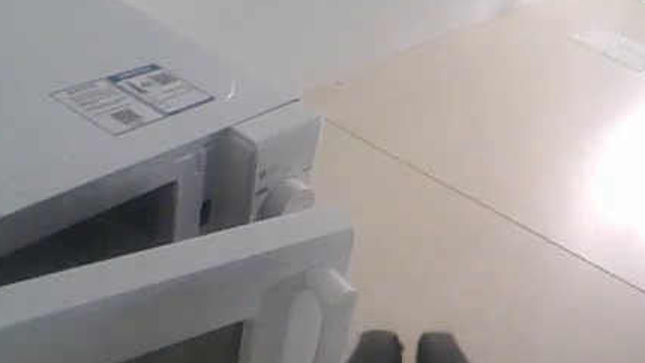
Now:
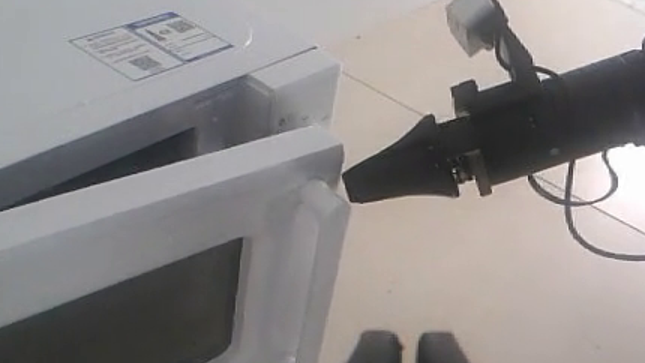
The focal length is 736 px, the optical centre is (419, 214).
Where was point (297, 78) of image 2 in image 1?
[280, 131]
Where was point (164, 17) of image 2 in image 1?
[145, 69]
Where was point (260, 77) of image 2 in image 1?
[242, 130]
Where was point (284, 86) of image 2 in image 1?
[266, 138]
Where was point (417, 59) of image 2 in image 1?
[398, 104]
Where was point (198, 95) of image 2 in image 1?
[180, 149]
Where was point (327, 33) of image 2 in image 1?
[308, 79]
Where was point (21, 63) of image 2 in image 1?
out of view
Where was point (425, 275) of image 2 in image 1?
[406, 324]
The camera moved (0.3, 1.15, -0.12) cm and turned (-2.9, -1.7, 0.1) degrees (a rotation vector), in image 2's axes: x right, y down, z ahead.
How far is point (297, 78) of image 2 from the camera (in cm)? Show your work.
Same point in image 1: (280, 131)
Lens distortion: small
Corrected for the turn = (280, 131) rotated by (2.9, 1.7, -0.1) degrees = (301, 94)
Parallax in y = 94 - 78 = 16 px
Pixels from centre = 94 - 214 = -120 px
Depth = (focal length * move down - pixels from centre * move ahead) / parallax = (736 * 1.15 - (-120) * (-0.12)) / 16 = (846.4 - 14.4) / 16 = 832 / 16 = 52.0 cm
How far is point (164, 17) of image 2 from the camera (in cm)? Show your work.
Same point in image 1: (145, 69)
Lens distortion: small
Corrected for the turn = (145, 69) rotated by (2.9, 1.7, -0.1) degrees = (166, 32)
Parallax in y = 32 - 17 = 15 px
Pixels from centre = 32 - 214 = -182 px
Depth = (focal length * move down - pixels from centre * move ahead) / parallax = (736 * 1.15 - (-182) * (-0.12)) / 15 = (846.4 - 21.84) / 15 = 824.56 / 15 = 55.0 cm
